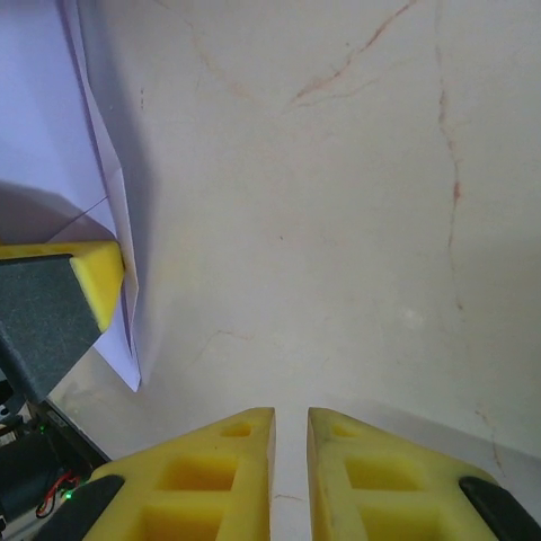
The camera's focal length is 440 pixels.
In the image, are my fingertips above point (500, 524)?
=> yes
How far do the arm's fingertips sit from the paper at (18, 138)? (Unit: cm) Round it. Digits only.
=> 15
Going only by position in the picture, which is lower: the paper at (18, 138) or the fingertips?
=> the fingertips
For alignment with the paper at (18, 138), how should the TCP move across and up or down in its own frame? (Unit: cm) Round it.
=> left: 10, then up: 4
